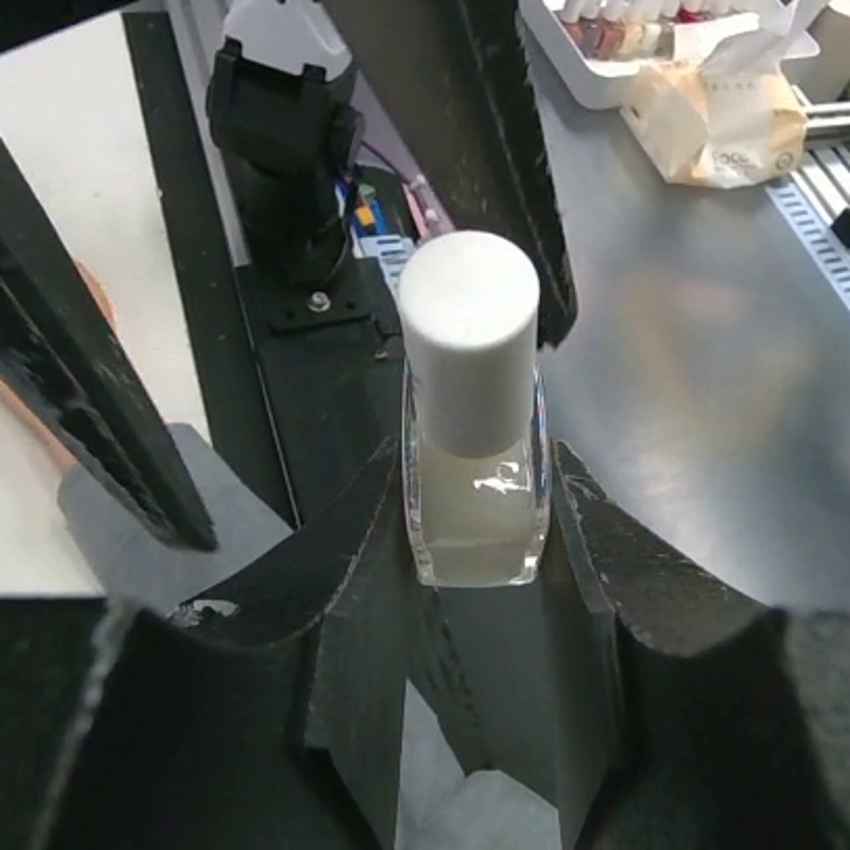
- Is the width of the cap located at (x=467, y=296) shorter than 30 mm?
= yep
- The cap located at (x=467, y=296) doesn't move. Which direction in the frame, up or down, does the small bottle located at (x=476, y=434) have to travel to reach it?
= up
